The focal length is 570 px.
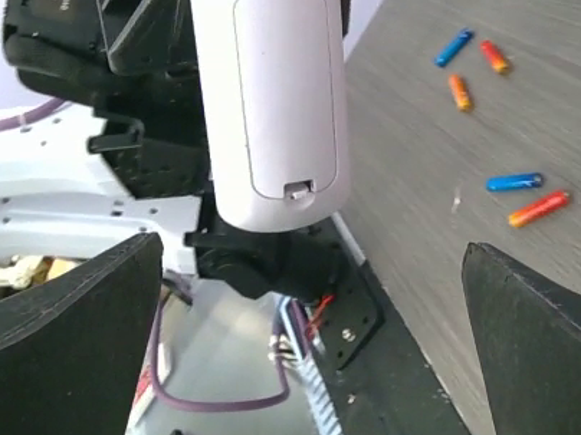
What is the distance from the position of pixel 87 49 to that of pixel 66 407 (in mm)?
233

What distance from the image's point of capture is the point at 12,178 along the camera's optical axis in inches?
15.44

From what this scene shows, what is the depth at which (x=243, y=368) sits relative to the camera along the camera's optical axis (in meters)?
0.644

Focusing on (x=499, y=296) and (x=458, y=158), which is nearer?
(x=499, y=296)

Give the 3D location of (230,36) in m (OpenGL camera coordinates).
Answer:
(-0.016, 0.050, -0.154)

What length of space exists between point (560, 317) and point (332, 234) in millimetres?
479

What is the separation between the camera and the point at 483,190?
41.7cm

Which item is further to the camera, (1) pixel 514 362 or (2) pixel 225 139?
(2) pixel 225 139

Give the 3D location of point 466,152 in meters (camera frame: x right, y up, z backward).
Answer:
(0.142, 0.052, -0.445)

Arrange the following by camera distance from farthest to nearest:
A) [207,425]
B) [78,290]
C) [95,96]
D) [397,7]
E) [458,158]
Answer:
[207,425]
[397,7]
[458,158]
[95,96]
[78,290]

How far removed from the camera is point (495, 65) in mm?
435

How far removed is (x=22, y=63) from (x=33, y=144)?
88mm

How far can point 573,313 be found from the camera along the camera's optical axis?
9.0 centimetres

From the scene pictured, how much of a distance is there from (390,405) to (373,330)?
6.3 cm

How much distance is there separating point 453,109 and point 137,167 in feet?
0.890

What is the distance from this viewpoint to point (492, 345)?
123 millimetres

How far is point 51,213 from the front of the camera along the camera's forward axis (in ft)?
1.497

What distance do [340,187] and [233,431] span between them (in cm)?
50.2

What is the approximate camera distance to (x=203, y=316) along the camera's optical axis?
2.598ft

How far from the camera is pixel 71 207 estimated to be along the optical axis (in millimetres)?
458

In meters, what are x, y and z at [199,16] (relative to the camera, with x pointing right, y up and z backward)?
(-0.026, 0.057, -0.158)

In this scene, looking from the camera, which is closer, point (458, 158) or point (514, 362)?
point (514, 362)

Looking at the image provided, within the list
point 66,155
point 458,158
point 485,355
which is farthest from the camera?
point 458,158
